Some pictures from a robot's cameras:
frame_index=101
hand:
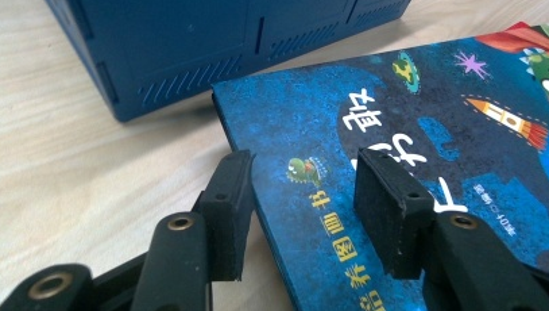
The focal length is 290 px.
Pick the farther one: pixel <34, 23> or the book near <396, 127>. pixel <34, 23>
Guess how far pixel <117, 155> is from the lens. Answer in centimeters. 14.5 centimeters
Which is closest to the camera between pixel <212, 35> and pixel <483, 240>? pixel <483, 240>
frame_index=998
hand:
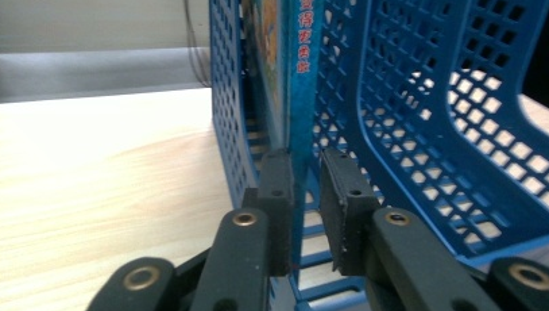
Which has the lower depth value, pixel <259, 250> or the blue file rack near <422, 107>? pixel <259, 250>
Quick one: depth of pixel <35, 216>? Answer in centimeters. 22.6 centimeters
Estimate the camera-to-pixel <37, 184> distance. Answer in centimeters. 24.9 centimeters
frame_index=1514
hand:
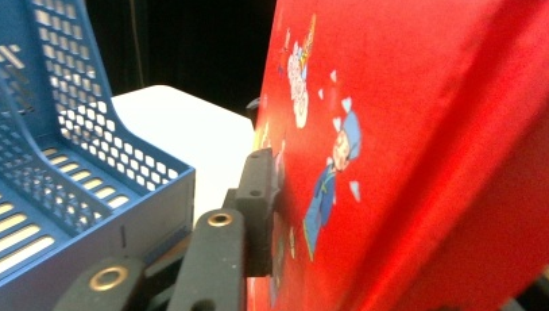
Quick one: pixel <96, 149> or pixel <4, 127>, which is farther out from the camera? pixel <96, 149>
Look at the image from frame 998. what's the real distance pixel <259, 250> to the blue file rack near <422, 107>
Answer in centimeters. 24.4 centimeters
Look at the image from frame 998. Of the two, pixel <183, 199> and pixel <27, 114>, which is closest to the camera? pixel <183, 199>
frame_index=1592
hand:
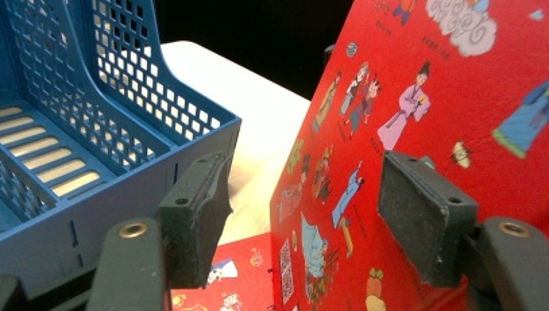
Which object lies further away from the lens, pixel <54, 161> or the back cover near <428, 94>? pixel <54, 161>
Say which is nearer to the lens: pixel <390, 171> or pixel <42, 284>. pixel <390, 171>
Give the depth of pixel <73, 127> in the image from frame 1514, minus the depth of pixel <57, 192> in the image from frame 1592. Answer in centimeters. 10.5 centimeters
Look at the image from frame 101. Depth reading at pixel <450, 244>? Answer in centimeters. 6.0 centimeters
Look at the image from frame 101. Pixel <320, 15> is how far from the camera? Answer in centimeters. 18.5 centimeters
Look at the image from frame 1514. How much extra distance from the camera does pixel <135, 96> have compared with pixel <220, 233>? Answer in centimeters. 51.3 centimeters
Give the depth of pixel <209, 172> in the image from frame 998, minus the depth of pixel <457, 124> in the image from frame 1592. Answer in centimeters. 18.3 centimeters
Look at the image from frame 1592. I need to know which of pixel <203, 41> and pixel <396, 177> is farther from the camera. pixel <203, 41>
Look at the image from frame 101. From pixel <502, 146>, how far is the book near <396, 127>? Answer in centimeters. 5.2 centimeters
